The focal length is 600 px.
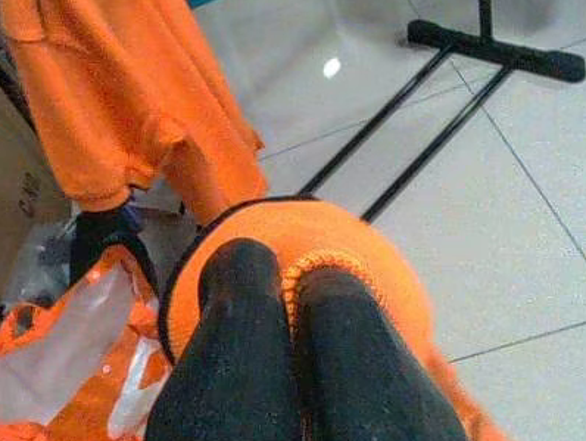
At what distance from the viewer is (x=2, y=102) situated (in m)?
1.067

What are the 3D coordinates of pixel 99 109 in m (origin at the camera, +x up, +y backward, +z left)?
(0.114, -0.600, 0.201)

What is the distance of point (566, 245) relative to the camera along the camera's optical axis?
90.1 centimetres

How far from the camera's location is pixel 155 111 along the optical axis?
0.609 meters

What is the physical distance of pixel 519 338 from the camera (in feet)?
2.776

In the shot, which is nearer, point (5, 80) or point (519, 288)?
point (519, 288)

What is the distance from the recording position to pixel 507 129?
104.2 centimetres

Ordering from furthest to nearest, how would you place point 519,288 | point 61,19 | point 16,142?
point 16,142 > point 519,288 > point 61,19

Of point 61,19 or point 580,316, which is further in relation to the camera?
point 580,316

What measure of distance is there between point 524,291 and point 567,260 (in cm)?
7.6

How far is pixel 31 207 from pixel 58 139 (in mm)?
550

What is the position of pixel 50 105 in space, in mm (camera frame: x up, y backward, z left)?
(112, -558, 236)

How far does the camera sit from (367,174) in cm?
107.5

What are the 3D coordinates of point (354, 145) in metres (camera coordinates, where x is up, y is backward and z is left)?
(0.137, -1.106, -0.108)

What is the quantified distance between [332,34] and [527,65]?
1.381ft

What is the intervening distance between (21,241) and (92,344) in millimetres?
395

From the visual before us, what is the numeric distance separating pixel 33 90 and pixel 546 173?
0.773 metres

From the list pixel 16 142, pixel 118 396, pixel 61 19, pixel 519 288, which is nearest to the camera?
pixel 61 19

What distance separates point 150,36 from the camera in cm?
65.2

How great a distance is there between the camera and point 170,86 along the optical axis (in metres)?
0.702

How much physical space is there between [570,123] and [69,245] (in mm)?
877

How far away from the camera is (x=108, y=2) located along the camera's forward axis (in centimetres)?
59.9
